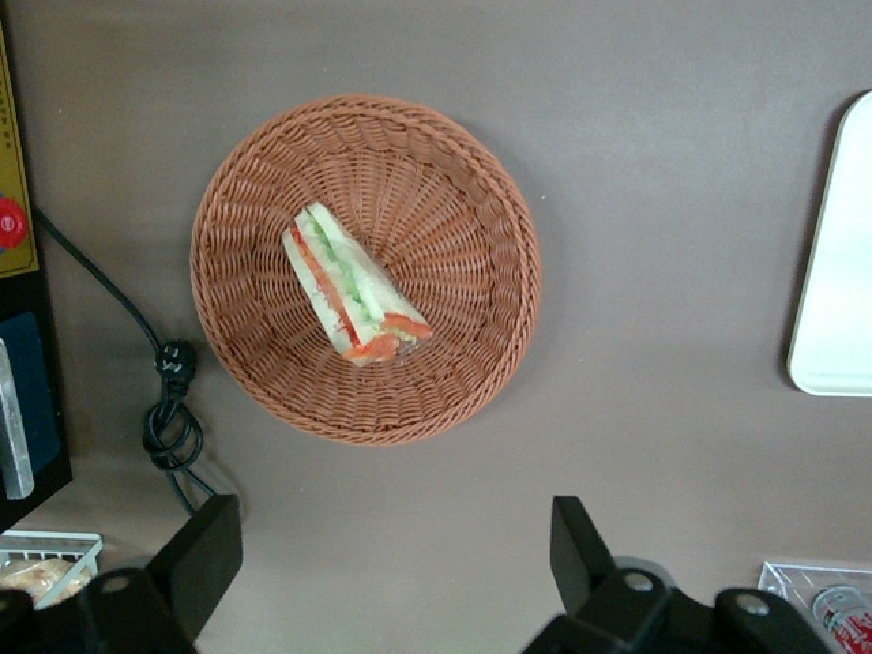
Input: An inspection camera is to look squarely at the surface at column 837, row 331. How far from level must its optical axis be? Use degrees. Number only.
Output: 89
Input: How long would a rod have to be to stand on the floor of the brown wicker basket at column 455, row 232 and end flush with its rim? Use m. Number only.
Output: 0.044
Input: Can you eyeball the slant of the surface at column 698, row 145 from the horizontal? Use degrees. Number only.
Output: 0
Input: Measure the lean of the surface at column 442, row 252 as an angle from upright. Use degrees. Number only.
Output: 89
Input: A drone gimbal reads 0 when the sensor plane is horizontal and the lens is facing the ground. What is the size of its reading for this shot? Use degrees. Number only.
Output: 16
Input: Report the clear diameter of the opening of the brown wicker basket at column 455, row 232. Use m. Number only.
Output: 0.274
